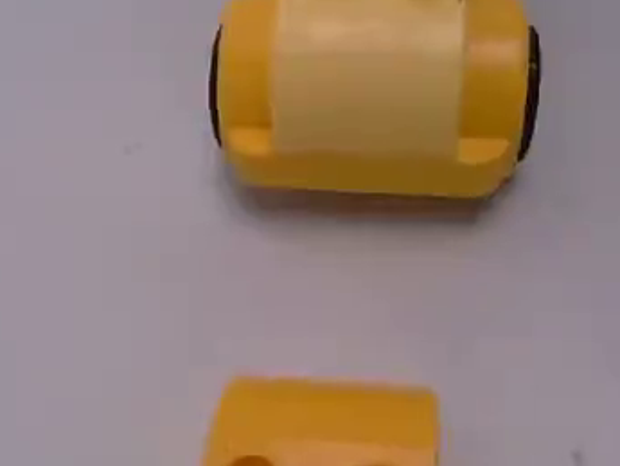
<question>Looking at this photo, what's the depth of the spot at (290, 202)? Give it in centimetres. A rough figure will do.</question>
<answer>15 cm, roughly.</answer>
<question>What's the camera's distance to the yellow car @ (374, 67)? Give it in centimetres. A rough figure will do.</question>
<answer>Looks like 12 cm.</answer>
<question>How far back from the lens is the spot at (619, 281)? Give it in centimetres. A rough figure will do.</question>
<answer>Looks like 13 cm.</answer>
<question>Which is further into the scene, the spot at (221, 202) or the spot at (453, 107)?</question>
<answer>It's the spot at (221, 202).</answer>
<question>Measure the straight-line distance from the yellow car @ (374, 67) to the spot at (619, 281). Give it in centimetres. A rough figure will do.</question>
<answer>About 6 cm, straight-line.</answer>
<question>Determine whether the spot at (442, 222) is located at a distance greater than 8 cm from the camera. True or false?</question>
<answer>True</answer>
